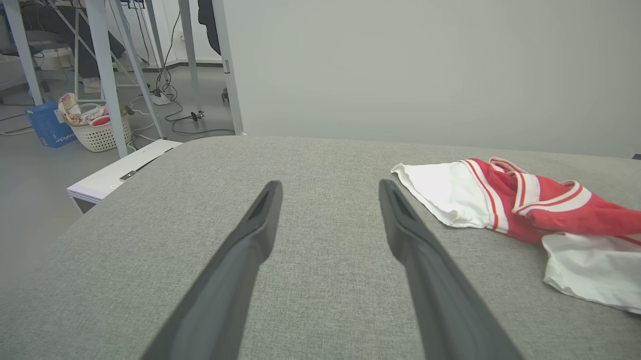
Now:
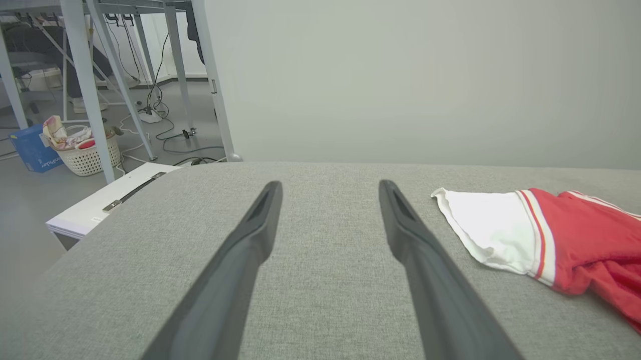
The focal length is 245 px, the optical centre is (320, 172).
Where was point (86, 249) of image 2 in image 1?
[119, 197]
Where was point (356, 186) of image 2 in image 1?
[357, 156]
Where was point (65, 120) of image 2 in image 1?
[76, 99]
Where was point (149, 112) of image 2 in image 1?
[158, 94]
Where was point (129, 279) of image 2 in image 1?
[160, 218]
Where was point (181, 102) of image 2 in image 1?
[190, 85]
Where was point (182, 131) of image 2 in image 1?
[191, 113]
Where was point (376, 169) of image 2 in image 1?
[375, 145]
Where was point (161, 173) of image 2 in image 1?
[173, 148]
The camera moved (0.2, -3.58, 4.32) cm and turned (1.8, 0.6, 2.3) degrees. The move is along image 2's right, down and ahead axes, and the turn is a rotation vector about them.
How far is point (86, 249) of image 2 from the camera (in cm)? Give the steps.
Match in image 1: (119, 197)
Lens distortion: too large to triangulate
Depth by eye: about 27.5 cm
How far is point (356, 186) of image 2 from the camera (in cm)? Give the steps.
Match in image 1: (357, 156)
Lens distortion: small
Corrected for the turn = (357, 156) rotated by (-1.8, -0.6, -2.3) degrees = (354, 162)
Shift in y = 162 - 186 = -24 px
Pixels from centre = 162 - 172 = -10 px
Depth = (focal length * move down - pixels from centre * move ahead) / shift = (245 * (-3.58) - (-10) * 4.32) / (-24) = (-877.1 - (-43.2)) / (-24) = -833.9 / (-24) = 34.7 cm
